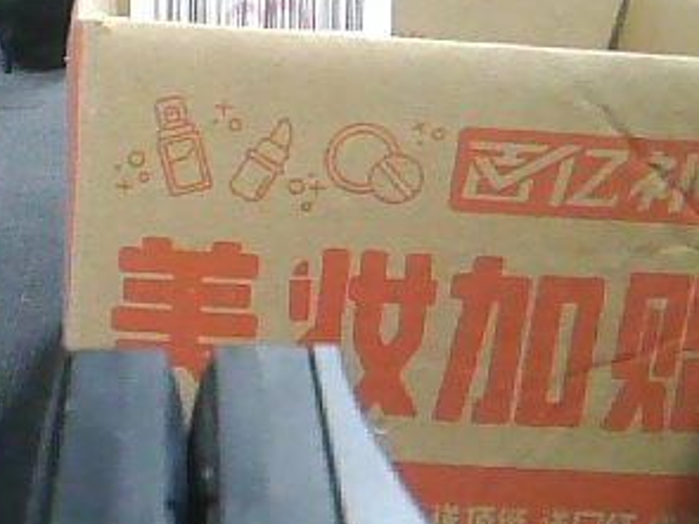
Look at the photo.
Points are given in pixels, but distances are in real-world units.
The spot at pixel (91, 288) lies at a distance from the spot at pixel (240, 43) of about 8 centimeters.
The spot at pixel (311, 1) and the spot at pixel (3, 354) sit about 17 centimeters from each other.
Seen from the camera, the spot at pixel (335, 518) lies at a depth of 8 centimeters.
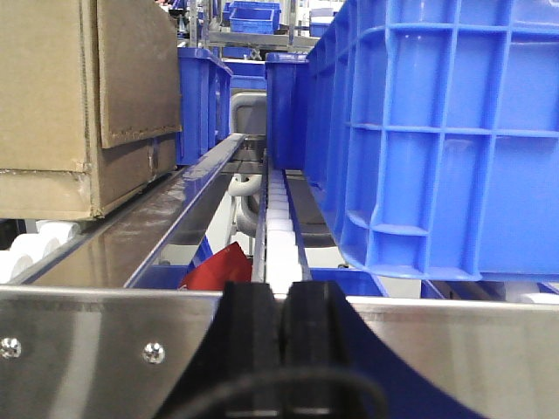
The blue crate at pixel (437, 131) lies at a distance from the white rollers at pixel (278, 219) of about 17 centimeters.
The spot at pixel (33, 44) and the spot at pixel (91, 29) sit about 4 centimeters from each other.
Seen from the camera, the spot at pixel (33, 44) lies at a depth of 31 centimeters.
